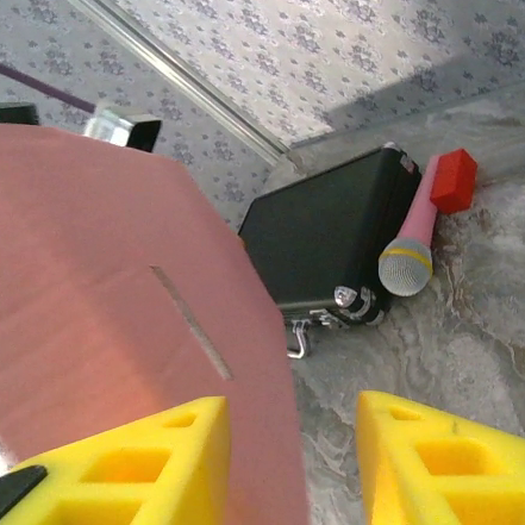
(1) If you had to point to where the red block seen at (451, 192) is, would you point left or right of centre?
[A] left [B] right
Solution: B
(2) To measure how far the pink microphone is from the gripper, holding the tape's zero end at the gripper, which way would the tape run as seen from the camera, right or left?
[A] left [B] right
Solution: B
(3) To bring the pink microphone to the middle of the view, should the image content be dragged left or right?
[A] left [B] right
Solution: A
